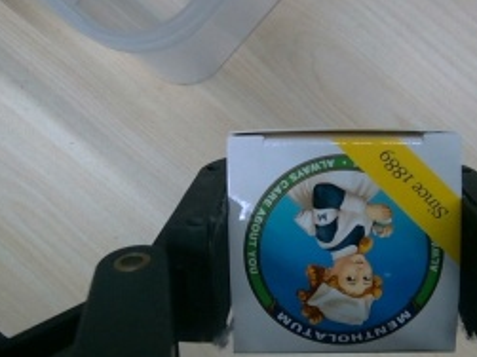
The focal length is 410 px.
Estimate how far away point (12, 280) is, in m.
0.249
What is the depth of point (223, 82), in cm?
26.0
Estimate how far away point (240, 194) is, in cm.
8.3
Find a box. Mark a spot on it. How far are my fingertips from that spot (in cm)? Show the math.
Where the fingertips would meet: at (332, 188), depth ≈ 11.2 cm
Box: at (343, 198), depth ≈ 8.1 cm
Ahead = object depth - fingertip depth = 8.1 - 11.2 = -3.1 cm
Right of the fingertips ≈ 0.0 cm
Down from the fingertips ≈ 0.0 cm
Distance = sqrt(ahead^2 + right^2 + down^2) = sqrt((-3.1)^2 + 0.0^2 + 0.0^2) = 3.1 cm
